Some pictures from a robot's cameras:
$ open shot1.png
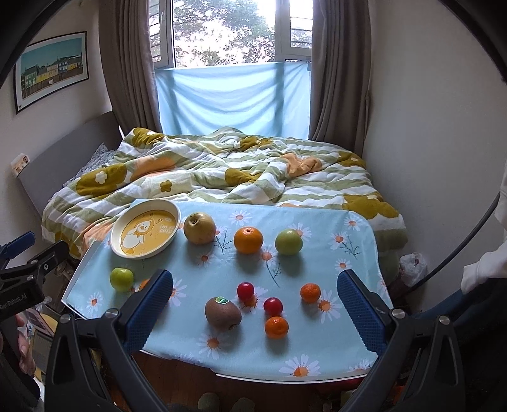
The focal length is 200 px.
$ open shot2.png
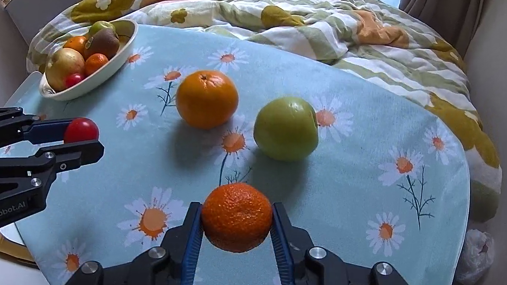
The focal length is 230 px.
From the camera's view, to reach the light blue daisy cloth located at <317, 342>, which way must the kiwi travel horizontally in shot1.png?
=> right
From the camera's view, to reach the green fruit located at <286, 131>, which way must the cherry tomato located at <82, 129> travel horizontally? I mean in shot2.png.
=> right
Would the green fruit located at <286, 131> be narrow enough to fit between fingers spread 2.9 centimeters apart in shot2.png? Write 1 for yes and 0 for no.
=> 0
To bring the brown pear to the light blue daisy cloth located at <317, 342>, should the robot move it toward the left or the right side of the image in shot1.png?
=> right
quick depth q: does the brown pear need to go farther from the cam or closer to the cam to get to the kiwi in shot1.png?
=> closer
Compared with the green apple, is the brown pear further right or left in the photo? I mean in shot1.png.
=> left
